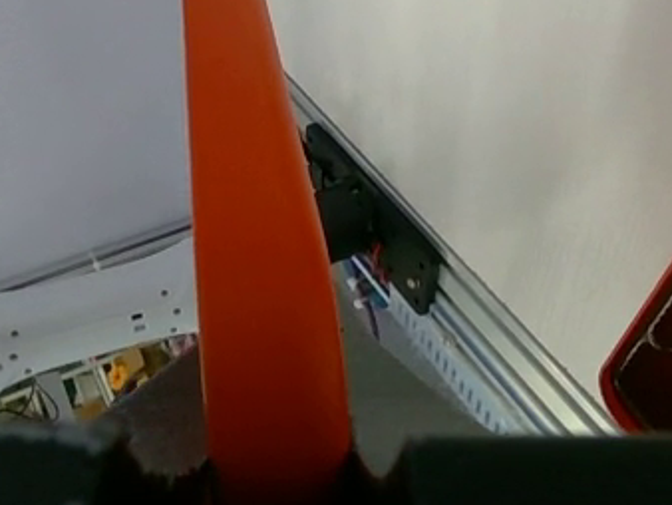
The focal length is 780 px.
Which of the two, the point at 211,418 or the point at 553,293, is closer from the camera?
the point at 211,418

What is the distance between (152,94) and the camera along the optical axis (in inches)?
33.75

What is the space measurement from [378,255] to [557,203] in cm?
23.8

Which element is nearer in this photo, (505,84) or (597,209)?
(597,209)

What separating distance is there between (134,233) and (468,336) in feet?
1.75

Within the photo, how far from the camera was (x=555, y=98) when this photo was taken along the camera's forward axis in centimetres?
41.3

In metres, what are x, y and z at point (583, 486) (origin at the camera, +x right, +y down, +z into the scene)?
(0.010, 0.010, 0.034)

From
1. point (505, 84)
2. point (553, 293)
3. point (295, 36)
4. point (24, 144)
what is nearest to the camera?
point (505, 84)

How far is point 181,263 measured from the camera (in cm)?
58.3

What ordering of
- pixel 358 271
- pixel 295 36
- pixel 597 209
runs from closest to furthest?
pixel 597 209 → pixel 295 36 → pixel 358 271

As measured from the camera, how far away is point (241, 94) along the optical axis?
96mm

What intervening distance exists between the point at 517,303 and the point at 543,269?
0.05 metres

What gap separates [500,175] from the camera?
485mm

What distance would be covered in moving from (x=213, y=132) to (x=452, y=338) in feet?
1.80

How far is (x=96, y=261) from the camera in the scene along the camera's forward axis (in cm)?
96.5

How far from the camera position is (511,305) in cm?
53.1

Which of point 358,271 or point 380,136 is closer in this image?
point 380,136

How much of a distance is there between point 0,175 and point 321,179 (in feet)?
1.23

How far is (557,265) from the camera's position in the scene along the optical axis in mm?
469

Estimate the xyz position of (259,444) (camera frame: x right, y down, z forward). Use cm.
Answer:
(-0.6, 1.6, 6.6)

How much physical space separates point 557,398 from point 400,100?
0.23m

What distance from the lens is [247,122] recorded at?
3.62 inches

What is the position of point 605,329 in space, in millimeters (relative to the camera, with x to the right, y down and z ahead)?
(152, 43, 452)
